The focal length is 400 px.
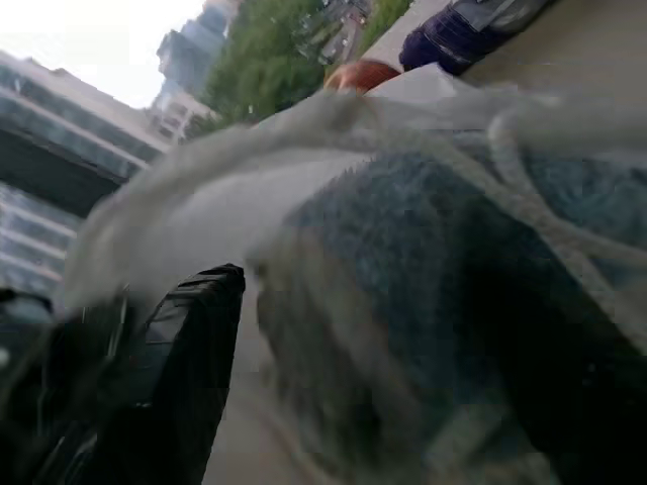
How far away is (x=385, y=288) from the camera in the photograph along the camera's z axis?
81 mm

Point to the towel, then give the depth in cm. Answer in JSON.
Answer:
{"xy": [455, 293], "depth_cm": 8.0}

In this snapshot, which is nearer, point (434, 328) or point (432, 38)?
point (434, 328)

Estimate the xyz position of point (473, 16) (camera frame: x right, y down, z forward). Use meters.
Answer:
(0.102, -0.150, 0.260)

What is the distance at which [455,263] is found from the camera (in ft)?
0.265

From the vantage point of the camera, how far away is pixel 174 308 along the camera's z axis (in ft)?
0.237

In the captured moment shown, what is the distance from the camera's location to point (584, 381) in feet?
0.200

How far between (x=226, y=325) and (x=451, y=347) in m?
0.047

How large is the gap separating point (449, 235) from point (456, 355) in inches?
0.95

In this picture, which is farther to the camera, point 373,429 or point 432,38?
point 432,38

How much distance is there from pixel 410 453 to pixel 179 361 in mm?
54

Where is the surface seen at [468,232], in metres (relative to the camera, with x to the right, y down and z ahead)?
(0.031, -0.002, 0.082)

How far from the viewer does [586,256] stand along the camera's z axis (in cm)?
7.6

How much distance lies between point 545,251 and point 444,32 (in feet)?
0.831

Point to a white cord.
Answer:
(546, 217)

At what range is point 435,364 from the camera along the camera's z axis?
80mm

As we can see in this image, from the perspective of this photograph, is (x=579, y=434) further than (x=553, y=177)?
No

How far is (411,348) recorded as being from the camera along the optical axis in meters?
0.080

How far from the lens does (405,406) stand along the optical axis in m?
0.083
